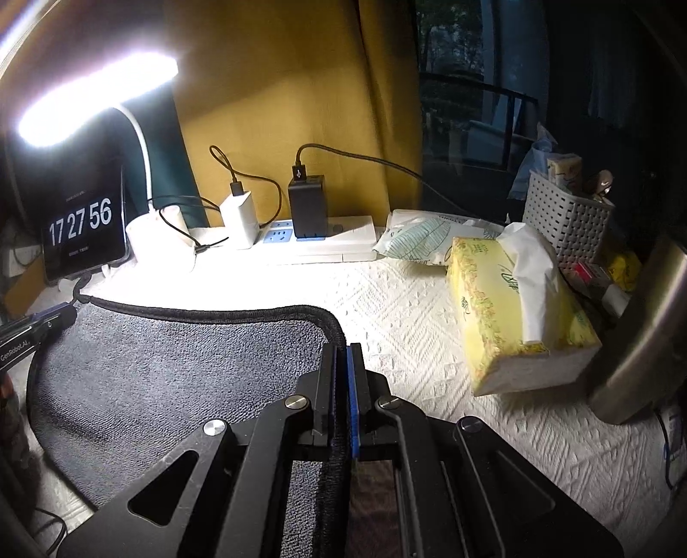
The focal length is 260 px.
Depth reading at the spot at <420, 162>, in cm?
about 31.4 centimeters
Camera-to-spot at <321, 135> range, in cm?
about 26.9 centimeters
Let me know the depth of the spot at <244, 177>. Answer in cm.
about 32.4 centimeters
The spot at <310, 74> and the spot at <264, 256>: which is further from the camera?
the spot at <264, 256>
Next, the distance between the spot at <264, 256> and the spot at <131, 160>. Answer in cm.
about 30.6 centimeters
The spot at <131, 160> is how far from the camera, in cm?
about 30.1 centimeters
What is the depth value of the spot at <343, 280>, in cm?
about 28.8 centimeters
